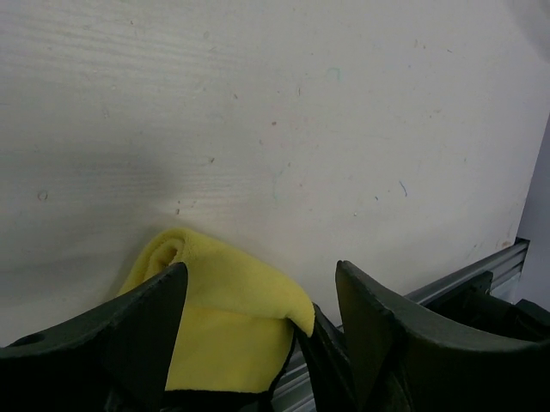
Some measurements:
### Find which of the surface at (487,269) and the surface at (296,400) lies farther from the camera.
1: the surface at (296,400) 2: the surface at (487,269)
2: the surface at (487,269)

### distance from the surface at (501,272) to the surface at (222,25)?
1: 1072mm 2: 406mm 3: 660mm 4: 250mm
3: 660mm

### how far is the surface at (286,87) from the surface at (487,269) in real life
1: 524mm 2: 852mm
1: 524mm

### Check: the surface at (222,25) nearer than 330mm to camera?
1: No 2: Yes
2: Yes

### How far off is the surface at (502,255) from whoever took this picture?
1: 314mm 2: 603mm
2: 603mm

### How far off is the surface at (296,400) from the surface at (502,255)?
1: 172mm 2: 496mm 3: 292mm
2: 496mm

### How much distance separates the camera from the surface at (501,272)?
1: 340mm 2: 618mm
2: 618mm

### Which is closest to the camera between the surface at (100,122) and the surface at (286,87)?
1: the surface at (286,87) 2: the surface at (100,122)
2: the surface at (100,122)

